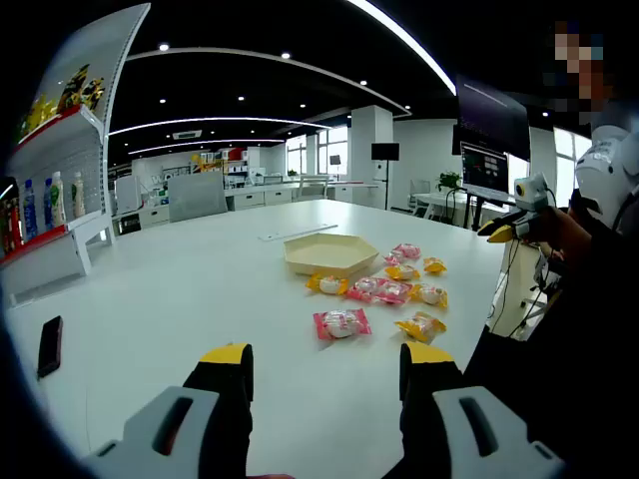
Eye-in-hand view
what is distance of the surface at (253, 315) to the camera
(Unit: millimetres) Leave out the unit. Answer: 283
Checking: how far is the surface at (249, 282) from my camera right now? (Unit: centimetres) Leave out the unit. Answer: 37.4
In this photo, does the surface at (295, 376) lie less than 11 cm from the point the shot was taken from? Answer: no
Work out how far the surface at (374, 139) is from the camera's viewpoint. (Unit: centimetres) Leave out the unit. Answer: 405.6
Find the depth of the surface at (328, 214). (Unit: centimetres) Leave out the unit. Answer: 99.9
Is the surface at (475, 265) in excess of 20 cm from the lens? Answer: yes
